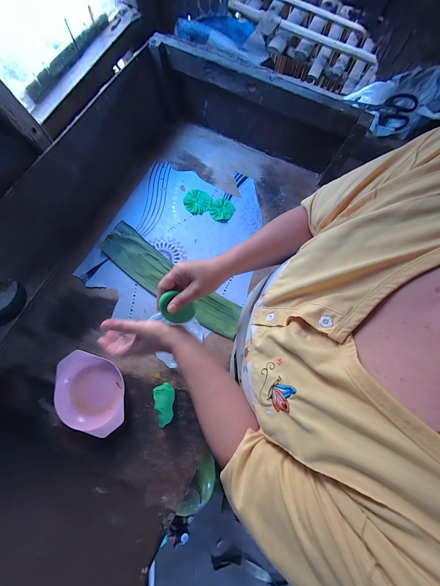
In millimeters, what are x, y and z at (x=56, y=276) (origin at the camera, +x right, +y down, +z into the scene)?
(-423, -43, 551)

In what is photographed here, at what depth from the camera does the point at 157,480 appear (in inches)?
17.86

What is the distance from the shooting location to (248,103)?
20.77 inches

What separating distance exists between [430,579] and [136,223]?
0.671m

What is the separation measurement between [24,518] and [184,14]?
45.84 inches

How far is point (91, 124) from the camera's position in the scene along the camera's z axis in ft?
1.582

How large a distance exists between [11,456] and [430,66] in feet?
3.820

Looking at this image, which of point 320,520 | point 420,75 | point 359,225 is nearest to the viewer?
point 320,520

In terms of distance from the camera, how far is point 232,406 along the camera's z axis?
0.943ft

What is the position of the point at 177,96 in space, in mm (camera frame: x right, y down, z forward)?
(-115, -540, 583)

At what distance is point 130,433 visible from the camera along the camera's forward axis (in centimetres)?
47.3

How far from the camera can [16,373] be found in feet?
1.620

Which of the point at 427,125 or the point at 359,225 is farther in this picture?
the point at 427,125

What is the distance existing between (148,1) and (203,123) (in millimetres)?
280

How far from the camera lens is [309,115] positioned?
48.1cm

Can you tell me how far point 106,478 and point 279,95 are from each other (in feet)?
3.003

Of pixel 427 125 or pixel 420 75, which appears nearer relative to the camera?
pixel 420 75

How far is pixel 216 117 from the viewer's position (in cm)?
61.2

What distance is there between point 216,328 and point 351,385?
37.5 centimetres

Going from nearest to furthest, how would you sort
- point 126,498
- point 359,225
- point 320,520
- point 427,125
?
point 320,520 < point 359,225 < point 126,498 < point 427,125

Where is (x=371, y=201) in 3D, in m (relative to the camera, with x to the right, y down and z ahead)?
(0.160, -0.096, 0.225)

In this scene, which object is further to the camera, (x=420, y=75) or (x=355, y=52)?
(x=355, y=52)

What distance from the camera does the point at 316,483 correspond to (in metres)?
0.171
